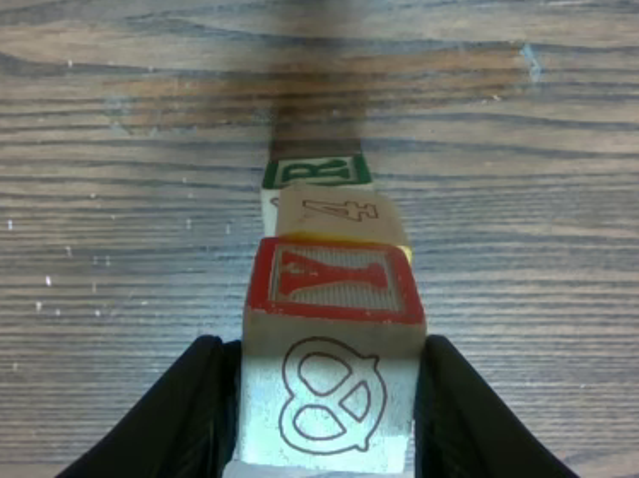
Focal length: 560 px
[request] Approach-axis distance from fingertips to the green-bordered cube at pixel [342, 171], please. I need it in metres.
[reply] 0.074
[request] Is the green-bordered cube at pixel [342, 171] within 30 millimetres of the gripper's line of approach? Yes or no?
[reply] yes
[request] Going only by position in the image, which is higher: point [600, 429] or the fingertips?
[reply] the fingertips
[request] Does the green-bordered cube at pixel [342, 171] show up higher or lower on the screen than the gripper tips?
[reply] higher
